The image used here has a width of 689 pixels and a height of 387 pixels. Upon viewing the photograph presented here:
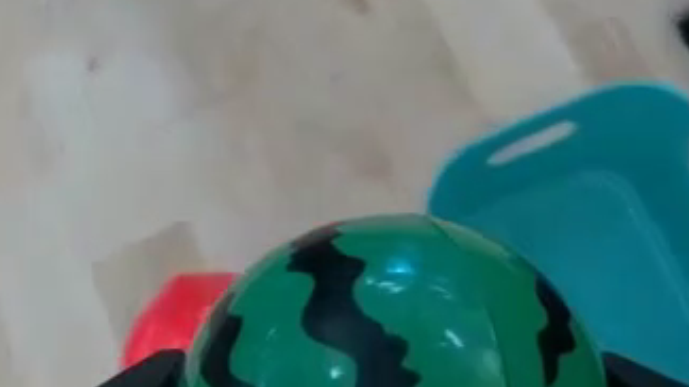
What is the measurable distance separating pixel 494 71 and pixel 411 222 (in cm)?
24.0

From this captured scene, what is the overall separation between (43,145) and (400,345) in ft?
0.984

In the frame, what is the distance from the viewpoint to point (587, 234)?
289 mm

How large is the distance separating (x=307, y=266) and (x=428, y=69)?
0.249 meters

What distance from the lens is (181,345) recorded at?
9.54 inches

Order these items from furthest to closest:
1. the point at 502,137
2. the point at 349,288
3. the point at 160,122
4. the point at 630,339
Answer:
1. the point at 160,122
2. the point at 630,339
3. the point at 502,137
4. the point at 349,288

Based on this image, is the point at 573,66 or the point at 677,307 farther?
the point at 573,66

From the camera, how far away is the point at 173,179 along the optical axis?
0.320 m

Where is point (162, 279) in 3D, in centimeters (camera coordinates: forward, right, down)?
(30.5, -8.2, 3.9)

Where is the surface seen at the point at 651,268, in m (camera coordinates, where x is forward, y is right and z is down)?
(0.282, 0.126, 0.031)

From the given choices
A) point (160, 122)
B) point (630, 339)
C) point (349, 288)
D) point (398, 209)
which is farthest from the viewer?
point (160, 122)

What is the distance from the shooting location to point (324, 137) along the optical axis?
31.8cm

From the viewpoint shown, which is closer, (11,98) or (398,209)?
(398,209)

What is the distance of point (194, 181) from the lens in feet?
1.044

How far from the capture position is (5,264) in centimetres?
31.6

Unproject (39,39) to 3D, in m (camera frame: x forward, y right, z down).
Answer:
(0.352, -0.153, -0.077)

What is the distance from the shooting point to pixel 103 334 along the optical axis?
0.300 metres

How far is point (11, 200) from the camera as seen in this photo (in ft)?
1.068

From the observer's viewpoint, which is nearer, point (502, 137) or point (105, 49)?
point (502, 137)

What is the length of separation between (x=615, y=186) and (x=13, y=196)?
27.3 cm

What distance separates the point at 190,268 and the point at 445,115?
133 millimetres

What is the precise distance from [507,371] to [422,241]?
2.0 cm

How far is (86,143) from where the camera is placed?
1.085 feet
